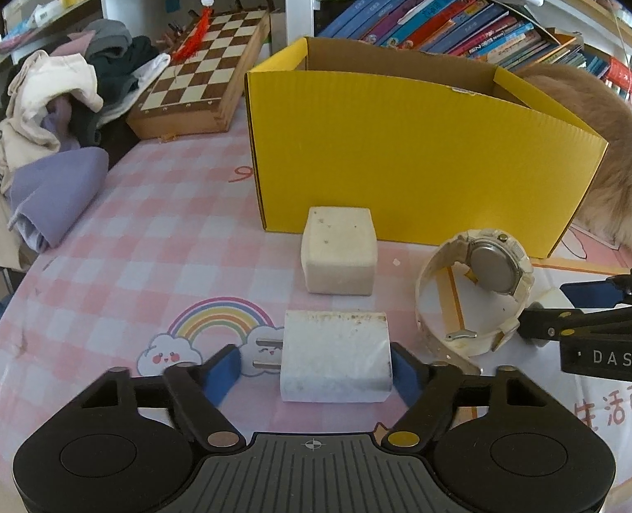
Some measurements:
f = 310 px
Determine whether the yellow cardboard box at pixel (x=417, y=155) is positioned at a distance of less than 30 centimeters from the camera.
Yes
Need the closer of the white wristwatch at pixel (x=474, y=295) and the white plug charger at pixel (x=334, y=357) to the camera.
white plug charger
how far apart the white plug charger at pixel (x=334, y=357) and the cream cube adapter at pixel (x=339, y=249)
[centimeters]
6.7
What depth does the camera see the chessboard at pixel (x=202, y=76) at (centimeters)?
34.3
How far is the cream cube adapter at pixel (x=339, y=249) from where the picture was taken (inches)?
7.0
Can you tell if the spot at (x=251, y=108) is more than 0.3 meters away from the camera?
No
